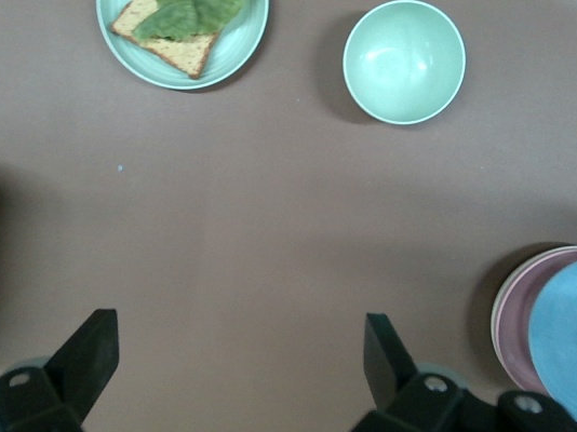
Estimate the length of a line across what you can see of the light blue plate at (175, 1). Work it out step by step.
Physical size ≈ 20.0 cm
Opposite edges: (96, 1), (268, 1)
Apparent size = 268 − 96 = 172 px
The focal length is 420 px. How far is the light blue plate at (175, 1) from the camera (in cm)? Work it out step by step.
Distance from the camera = focal length × physical size / apparent size = 420 × 20.0 / 172 = 48.8 cm
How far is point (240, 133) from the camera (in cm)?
51.8
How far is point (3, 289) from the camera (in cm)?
54.2
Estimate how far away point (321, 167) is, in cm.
52.2
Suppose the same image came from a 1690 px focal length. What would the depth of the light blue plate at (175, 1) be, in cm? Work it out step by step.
Distance from the camera = focal length × physical size / apparent size = 1690 × 20.0 / 172 = 196.5 cm
